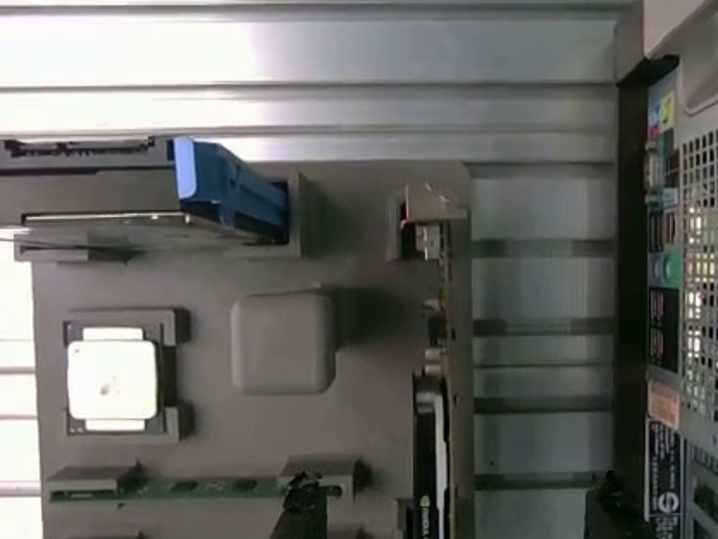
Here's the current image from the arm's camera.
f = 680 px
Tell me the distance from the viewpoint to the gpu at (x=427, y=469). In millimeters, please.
261 mm

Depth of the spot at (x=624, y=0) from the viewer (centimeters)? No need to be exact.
33 cm

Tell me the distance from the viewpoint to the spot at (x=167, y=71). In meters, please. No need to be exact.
0.35 m

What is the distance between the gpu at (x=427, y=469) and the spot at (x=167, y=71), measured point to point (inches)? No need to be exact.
9 in

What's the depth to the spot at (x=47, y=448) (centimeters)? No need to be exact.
35 cm

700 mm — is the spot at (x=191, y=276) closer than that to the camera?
yes

